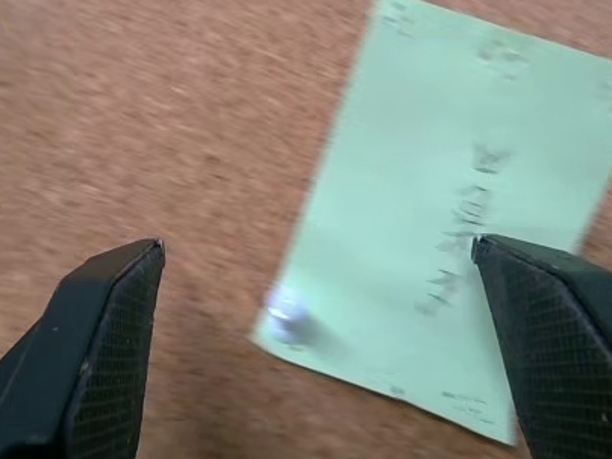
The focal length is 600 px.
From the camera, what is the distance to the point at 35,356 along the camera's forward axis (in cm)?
6.6

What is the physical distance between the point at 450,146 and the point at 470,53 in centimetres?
1.8

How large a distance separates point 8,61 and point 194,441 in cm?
10.7

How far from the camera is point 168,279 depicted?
12.3 centimetres

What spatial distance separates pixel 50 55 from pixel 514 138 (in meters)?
0.115

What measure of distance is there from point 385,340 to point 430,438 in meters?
0.019

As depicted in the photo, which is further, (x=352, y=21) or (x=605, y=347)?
(x=352, y=21)

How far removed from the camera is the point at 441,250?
124 millimetres

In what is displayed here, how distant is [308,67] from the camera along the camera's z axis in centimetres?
15.6

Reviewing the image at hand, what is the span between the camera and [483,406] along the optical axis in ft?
0.379

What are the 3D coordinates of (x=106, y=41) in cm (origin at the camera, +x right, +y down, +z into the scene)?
(-5.3, -5.0, 15.4)

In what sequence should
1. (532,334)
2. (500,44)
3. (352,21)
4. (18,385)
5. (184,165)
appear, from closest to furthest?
(18,385) < (532,334) < (500,44) < (184,165) < (352,21)

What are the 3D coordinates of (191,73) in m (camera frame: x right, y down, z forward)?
(-0.030, -0.040, 0.151)

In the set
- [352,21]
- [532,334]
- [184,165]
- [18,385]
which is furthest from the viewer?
[352,21]

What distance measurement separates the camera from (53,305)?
0.245 feet

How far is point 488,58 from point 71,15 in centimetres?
11.1

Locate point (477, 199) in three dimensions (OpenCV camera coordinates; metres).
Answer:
(0.034, -0.006, 0.121)

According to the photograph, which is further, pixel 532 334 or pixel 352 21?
pixel 352 21

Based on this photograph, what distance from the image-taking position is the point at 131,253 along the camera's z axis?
9.8cm

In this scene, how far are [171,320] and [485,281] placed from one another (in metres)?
0.061

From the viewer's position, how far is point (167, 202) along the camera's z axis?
13.2cm

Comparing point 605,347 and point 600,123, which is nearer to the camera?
point 605,347

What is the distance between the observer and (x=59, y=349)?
6.6 centimetres
